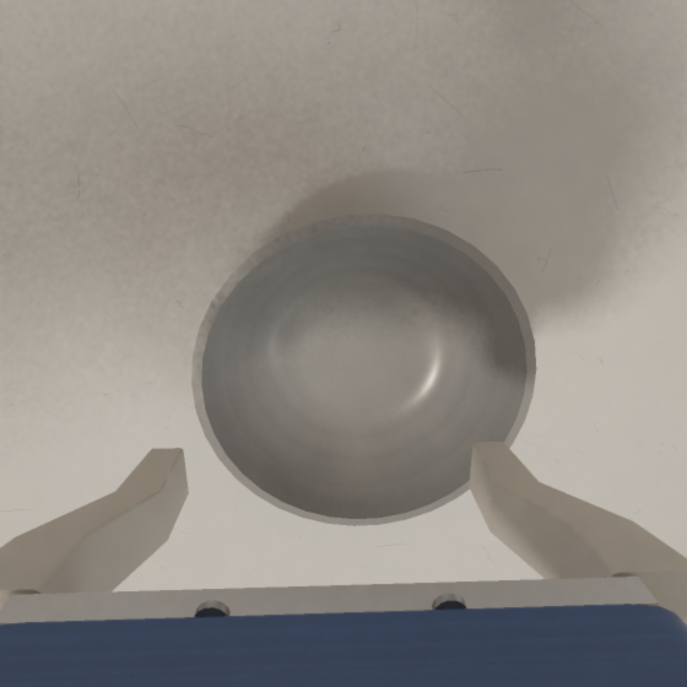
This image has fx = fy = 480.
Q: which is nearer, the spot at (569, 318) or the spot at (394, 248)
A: spot at (394, 248)
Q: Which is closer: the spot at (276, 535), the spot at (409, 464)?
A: spot at (409, 464)
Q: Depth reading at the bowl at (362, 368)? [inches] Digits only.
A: 7.0
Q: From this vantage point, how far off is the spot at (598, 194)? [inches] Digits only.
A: 6.4
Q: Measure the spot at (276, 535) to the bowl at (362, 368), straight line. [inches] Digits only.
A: 3.5
